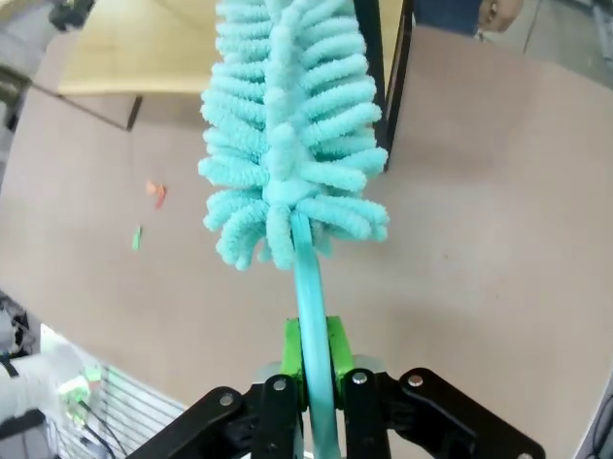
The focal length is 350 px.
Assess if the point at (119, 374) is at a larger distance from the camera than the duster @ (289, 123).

yes

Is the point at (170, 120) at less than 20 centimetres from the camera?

no

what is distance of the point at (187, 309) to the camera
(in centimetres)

45.5 centimetres.

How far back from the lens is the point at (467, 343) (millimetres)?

I'd estimate 373 millimetres.

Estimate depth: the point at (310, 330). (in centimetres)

It's 12.9 centimetres away.

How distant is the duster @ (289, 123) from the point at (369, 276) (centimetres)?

roughly 29.5 centimetres

